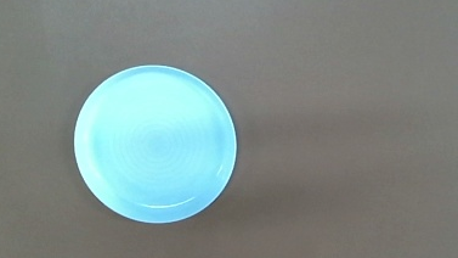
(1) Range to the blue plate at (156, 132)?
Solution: 54 centimeters
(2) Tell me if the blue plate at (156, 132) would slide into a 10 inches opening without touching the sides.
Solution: yep
